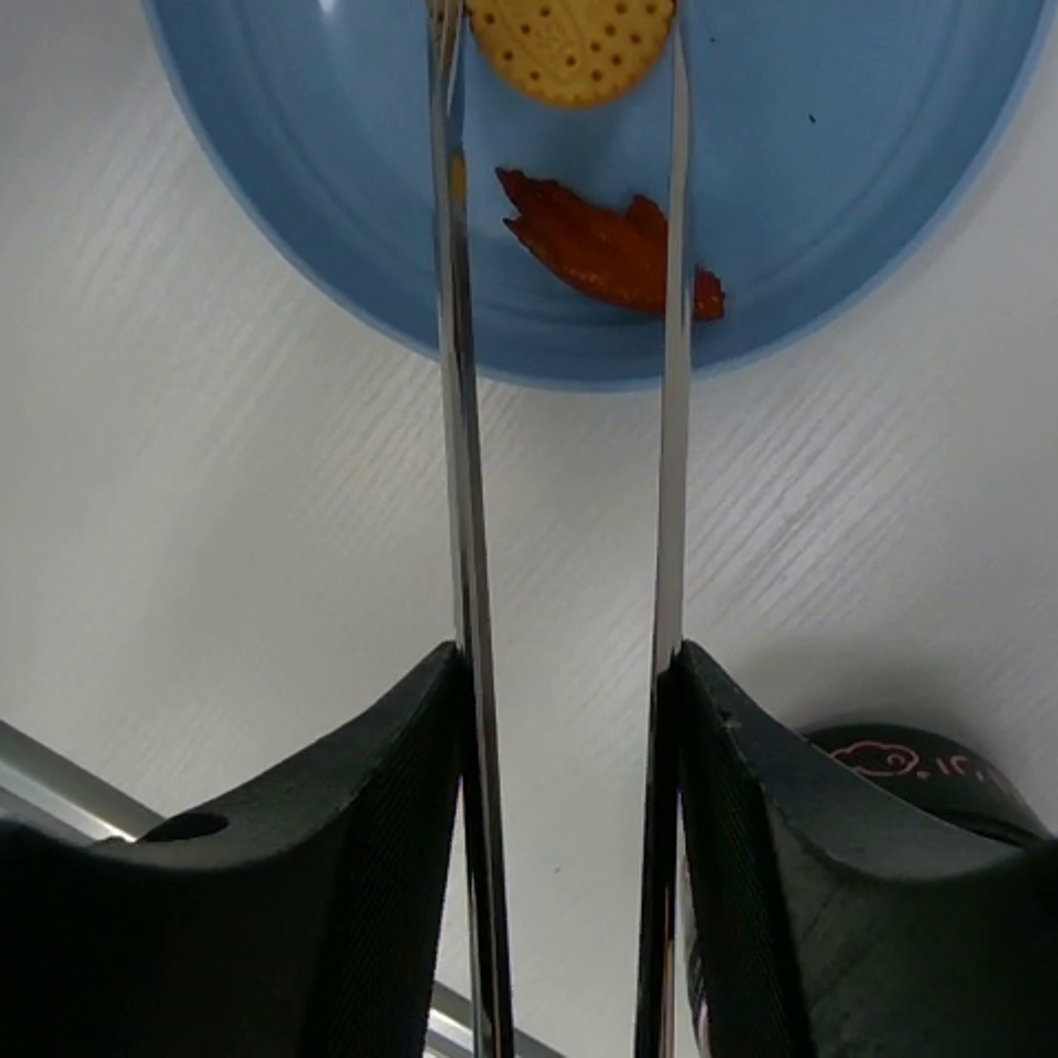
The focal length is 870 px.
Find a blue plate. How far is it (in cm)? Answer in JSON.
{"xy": [849, 115], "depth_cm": 21.1}
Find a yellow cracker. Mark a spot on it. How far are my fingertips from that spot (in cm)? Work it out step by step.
Where the fingertips would meet: at (566, 653), depth ≈ 14.9 cm
Yellow cracker: at (571, 54), depth ≈ 19.9 cm
Forward = object depth − fingertip depth = 19.9 − 14.9 = 5.0 cm
Right of the fingertips ≈ 0.0 cm
Down from the fingertips ≈ -13.2 cm
Total distance = √(forward² + right² + down²) = √(5.0² + 0.0² + (-13.2)²) = 14.1 cm
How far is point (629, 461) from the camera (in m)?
0.25
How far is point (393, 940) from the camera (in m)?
0.08
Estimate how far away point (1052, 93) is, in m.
0.21
